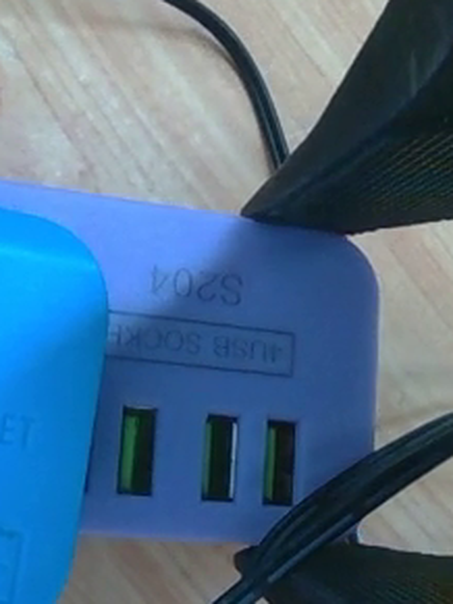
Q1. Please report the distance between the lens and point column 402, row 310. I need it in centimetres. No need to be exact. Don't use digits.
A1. Eighteen centimetres

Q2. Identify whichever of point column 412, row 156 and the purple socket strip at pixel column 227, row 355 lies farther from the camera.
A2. The purple socket strip at pixel column 227, row 355

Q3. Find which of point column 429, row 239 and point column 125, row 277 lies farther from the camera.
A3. Point column 429, row 239

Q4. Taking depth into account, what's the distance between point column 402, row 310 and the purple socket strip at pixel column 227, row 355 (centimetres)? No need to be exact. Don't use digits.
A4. Seven centimetres

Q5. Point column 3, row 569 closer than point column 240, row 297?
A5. Yes

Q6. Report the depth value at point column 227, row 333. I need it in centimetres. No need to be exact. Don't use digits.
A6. Twelve centimetres

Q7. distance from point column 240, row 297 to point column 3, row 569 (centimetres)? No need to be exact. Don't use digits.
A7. Five centimetres

